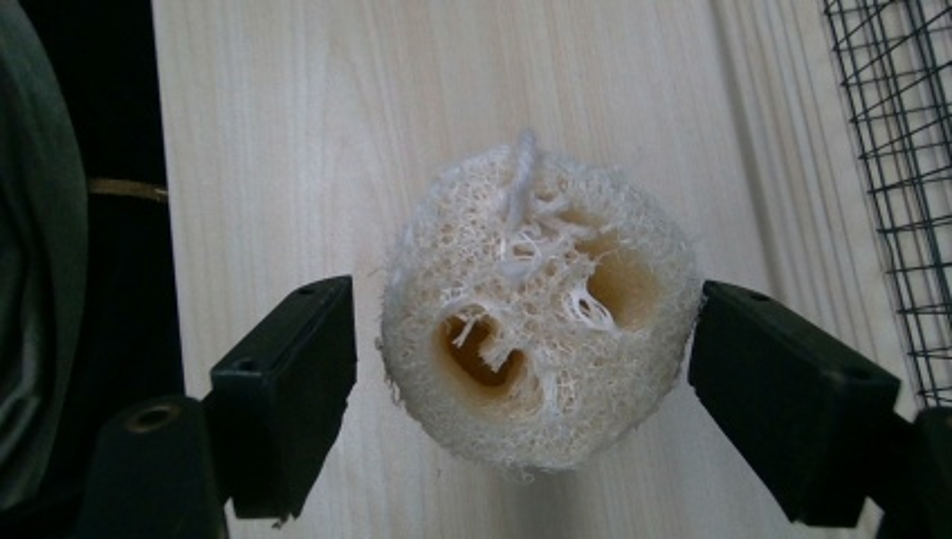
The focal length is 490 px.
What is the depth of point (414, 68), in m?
0.18
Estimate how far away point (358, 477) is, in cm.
16.6
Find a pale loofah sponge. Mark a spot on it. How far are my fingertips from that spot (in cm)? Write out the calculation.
Where the fingertips would meet: pixel (513, 297), depth: about 11.2 cm
Pale loofah sponge: pixel (544, 290), depth: about 9.0 cm
Forward = object depth - fingertip depth = 9.0 - 11.2 = -2.2 cm
Right of the fingertips: about 0.4 cm
Down from the fingertips: about -0.3 cm
Total distance = sqrt(forward^2 + right^2 + down^2) = sqrt((-2.2)^2 + 0.4^2 + (-0.3)^2) = 2.3 cm
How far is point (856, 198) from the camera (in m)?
0.17
